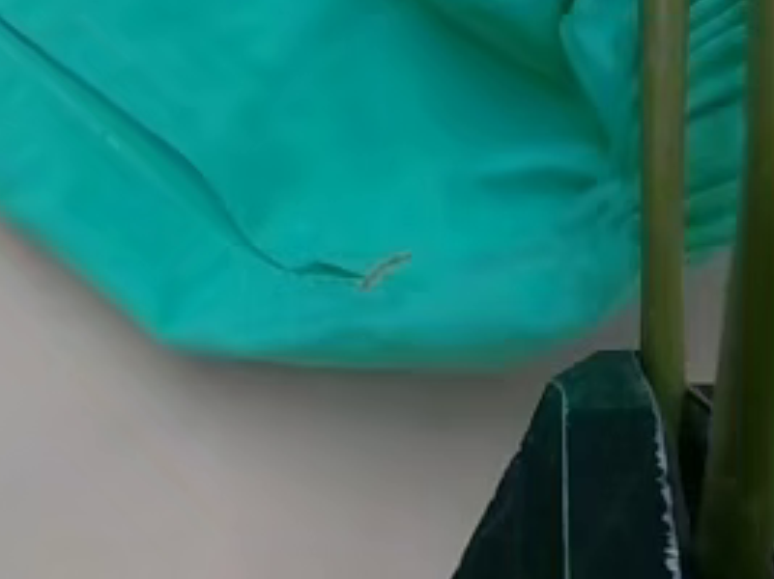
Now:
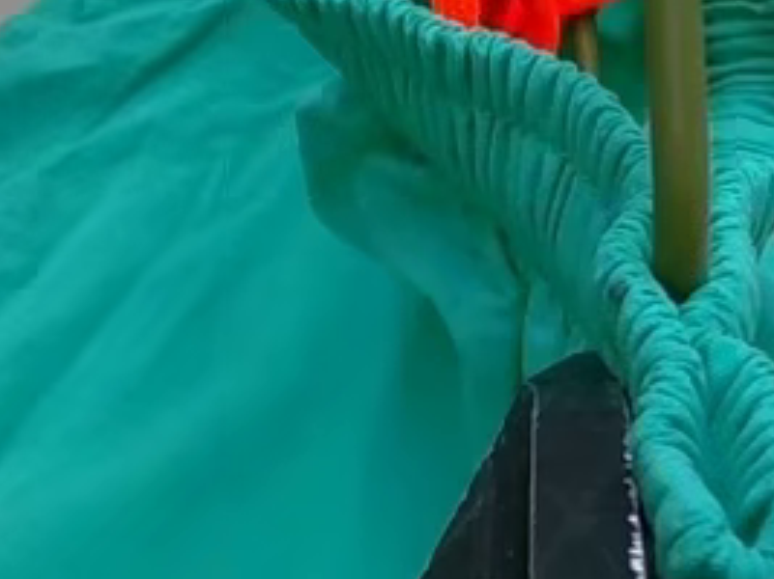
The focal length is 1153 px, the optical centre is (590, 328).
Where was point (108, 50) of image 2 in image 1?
out of view
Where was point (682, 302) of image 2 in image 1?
moved
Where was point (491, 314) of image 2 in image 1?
moved
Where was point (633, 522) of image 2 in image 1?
on the gripper
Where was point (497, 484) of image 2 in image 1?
on the gripper
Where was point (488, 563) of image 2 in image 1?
on the gripper
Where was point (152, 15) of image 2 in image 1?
out of view
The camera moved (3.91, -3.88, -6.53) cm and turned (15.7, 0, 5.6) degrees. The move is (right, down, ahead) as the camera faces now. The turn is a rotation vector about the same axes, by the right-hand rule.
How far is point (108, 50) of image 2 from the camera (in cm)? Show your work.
In image 1: out of view, so can't triangulate
Depth by eye ≈ 28.3 cm
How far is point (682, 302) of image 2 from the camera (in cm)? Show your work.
In image 1: it moved, so can't triangulate
Depth by eye ≈ 8.9 cm
